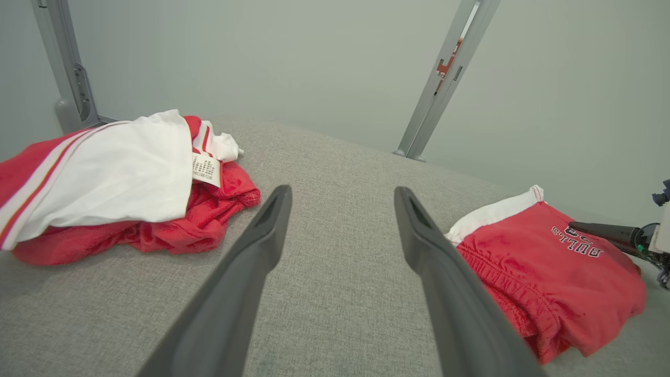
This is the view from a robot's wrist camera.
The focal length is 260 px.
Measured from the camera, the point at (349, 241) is 25.6cm away.
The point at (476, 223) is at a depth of 27.8cm.
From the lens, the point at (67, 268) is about 18.3cm away.
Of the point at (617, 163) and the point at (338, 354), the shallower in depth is the point at (338, 354).
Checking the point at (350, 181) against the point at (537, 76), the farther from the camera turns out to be the point at (537, 76).
